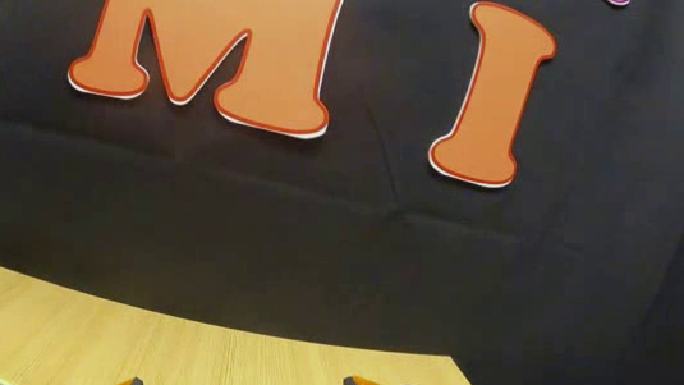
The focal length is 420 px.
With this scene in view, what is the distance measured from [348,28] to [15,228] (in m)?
0.581

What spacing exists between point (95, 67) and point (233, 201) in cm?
27.0

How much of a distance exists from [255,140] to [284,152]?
4.0cm

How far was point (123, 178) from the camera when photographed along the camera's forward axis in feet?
1.561

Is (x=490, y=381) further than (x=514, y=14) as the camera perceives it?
Yes

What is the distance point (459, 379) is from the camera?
0.614 m

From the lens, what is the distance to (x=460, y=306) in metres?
0.623

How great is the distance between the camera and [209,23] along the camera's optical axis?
428mm

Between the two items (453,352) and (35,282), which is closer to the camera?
(35,282)

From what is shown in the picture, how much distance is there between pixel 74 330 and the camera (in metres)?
0.445

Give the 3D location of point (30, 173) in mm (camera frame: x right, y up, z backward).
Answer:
(-433, 35, -449)

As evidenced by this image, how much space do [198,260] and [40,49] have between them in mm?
405

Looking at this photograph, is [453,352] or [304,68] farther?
[453,352]

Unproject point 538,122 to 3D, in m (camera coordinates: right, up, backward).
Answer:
(0.288, 0.112, -0.529)

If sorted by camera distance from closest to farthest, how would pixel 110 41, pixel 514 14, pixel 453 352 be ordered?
pixel 110 41 < pixel 514 14 < pixel 453 352

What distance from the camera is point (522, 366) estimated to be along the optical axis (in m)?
0.685

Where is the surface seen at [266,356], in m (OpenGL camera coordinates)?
(-0.101, -0.275, -0.550)

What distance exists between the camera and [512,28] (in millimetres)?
480

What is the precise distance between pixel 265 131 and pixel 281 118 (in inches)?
1.07

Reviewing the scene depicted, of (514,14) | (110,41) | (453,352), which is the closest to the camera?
(110,41)

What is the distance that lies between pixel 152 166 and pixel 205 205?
0.293 ft

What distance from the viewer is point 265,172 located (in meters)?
0.501

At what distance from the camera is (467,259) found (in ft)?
1.934
